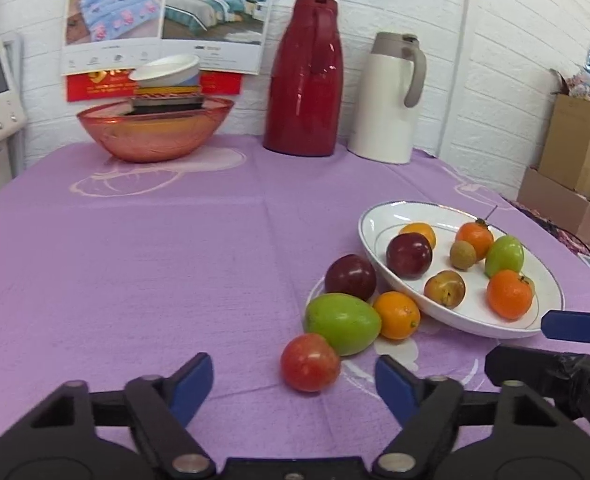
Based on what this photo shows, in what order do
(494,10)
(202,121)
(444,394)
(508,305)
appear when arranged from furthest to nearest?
(494,10) → (202,121) → (508,305) → (444,394)

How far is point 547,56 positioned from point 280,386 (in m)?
1.05

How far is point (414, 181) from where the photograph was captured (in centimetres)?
54.6

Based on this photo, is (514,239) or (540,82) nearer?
(514,239)

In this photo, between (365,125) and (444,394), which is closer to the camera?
(444,394)

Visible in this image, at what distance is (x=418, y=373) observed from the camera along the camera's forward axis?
0.19m

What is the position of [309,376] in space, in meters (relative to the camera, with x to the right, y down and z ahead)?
(0.007, 0.067, 0.163)

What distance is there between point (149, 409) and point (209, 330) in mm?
138

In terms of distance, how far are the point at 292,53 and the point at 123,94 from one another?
325mm

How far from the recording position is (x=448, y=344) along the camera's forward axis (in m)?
0.22

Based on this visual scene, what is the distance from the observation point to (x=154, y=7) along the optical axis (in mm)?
501

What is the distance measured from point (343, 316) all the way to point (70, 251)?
0.804 ft

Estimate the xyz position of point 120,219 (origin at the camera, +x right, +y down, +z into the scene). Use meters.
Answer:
(-0.179, -0.025, 0.329)

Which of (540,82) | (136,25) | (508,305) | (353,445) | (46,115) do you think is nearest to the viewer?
(353,445)

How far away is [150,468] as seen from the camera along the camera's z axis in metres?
0.05

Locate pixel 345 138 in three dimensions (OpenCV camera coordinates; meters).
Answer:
(0.107, -0.219, 0.726)

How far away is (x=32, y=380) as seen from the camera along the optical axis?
14.8 centimetres

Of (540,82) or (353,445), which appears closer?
(353,445)

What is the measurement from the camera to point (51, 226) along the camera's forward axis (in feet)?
1.00

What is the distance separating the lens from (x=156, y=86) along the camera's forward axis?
45.0cm

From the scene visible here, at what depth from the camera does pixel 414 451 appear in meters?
0.06

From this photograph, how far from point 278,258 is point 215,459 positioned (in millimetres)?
181

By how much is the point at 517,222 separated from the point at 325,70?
1.293 feet
